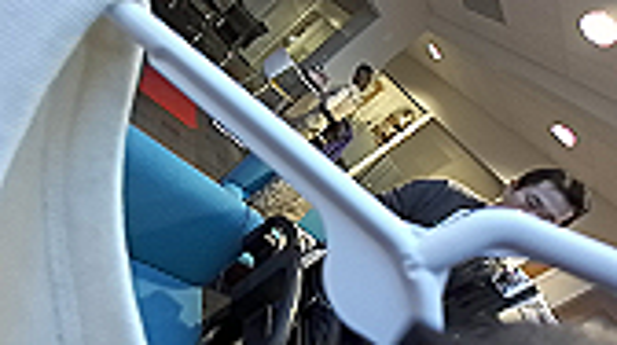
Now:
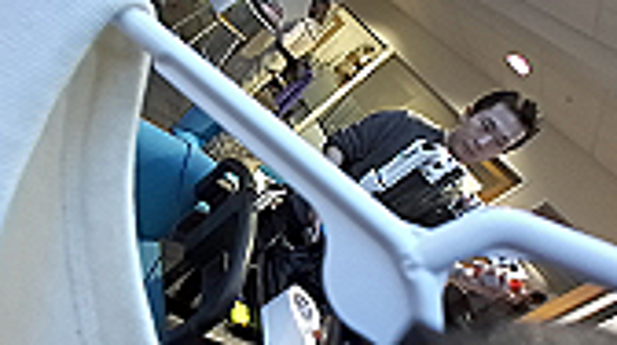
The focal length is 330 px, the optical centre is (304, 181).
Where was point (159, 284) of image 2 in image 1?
[199, 331]
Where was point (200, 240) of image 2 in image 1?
[246, 292]
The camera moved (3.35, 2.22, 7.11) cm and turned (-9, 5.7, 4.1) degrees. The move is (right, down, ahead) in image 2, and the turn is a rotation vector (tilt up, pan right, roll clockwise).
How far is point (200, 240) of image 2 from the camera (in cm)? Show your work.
Same point in image 1: (246, 292)
Lens distortion: small
Without the rotation = (246, 292) rotated by (9, -5.7, -4.1) degrees = (221, 243)
Disparity in x = 221 - 200 = 21 px
Pixels from centre = 221 - 304 = -83 px
Depth = (focal length * move right - pixels from centre * move ahead) / disparity = (330 * 3.35 - (-83) * 7.11) / 21 = (1105.5 - (-590.13)) / 21 = 1695.63 / 21 = 80.7 cm
